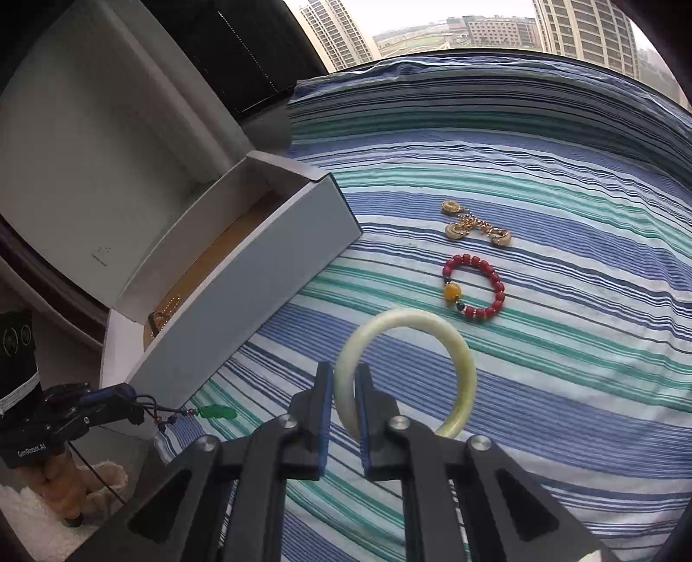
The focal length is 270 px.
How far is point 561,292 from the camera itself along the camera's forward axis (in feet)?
0.627

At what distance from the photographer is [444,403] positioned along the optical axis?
19.8cm

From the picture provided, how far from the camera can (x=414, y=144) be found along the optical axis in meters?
0.406

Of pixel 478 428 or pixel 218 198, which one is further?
pixel 218 198

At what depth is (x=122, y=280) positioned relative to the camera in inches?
31.85

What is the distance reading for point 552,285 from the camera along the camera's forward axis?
0.199 m

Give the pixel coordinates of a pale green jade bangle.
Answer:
[465,368]

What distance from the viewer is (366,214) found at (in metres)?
0.357

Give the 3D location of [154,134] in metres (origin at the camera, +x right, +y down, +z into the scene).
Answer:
(-0.760, -0.669, 0.718)

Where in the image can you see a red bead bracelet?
(476,288)

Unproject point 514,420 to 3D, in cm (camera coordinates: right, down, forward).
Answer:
(13.7, 9.7, 16.3)

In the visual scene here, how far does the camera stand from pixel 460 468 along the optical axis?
6.3 centimetres

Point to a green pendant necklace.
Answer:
(216, 412)

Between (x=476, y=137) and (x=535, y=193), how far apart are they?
7.00 inches

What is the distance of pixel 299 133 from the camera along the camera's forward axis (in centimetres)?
60.9

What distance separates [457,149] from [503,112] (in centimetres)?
13.5

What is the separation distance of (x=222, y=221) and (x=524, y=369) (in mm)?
574

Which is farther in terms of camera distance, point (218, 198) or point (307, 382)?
point (218, 198)

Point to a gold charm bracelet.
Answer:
(474, 225)

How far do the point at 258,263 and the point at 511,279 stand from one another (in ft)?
0.867

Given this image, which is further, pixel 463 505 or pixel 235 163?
pixel 235 163
